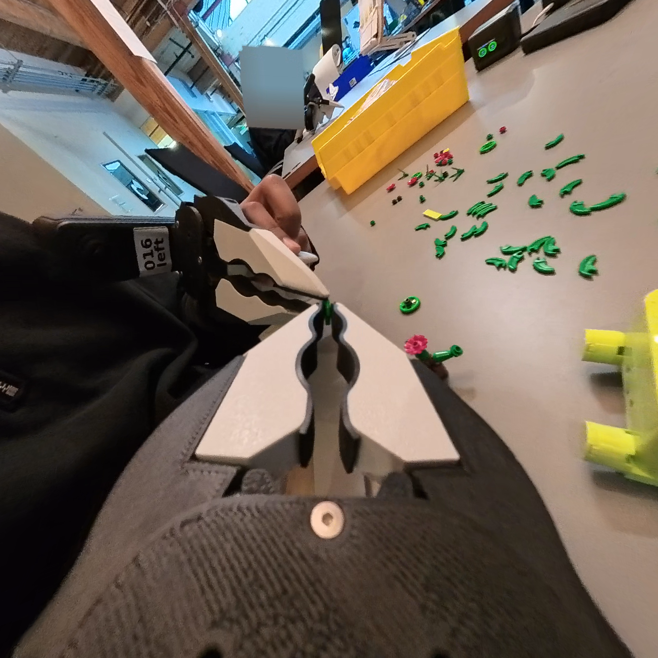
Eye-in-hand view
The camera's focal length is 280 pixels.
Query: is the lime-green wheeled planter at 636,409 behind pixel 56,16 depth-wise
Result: Nope
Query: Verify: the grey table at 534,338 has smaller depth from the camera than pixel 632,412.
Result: Nope
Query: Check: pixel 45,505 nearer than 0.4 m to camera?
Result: Yep
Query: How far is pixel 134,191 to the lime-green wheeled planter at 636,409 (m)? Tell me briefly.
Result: The lime-green wheeled planter at 636,409 lies at a distance from pixel 134,191 of about 5.129 m.
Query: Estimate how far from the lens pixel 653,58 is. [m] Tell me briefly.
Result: From where the picture was taken, pixel 653,58 is about 0.267 m away.
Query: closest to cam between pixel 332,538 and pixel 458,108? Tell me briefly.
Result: Between pixel 332,538 and pixel 458,108, the one closer to the camera is pixel 332,538.
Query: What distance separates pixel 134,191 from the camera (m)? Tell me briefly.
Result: Pixel 134,191 lies at roughly 3.885 m from the camera.
